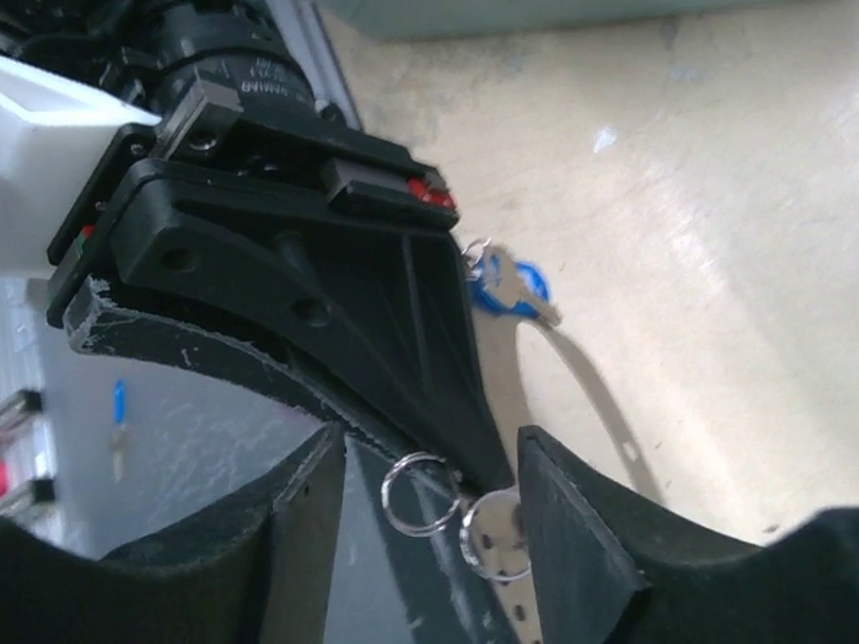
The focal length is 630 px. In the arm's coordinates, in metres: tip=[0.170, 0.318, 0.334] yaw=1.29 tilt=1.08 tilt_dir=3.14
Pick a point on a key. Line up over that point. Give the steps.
Key: pixel (502, 282)
Going straight down, the gripper lands at: (499, 418)
Error right in the image ≈ -0.018 m
Error up in the image ≈ 0.055 m
Image right, in the arm's axes = (cos(yaw), sin(yaw)) = (cos(1.29), sin(1.29)) = (0.277, 0.961)
Image up, in the arm's axes = (-sin(yaw), cos(yaw)) = (-0.961, 0.277)
Move = error right × image right + error up × image up = -0.018 × (0.277, 0.961) + 0.055 × (-0.961, 0.277) = (-0.058, -0.002) m
Goal = tip + move = (0.170, 0.318) + (-0.058, -0.002) = (0.112, 0.316) m
Length of the move = √((-0.058)² + (-0.002)²) = 0.058 m
Already lined up (within 0.02 m)? 0.058 ≥ 0.02, so no
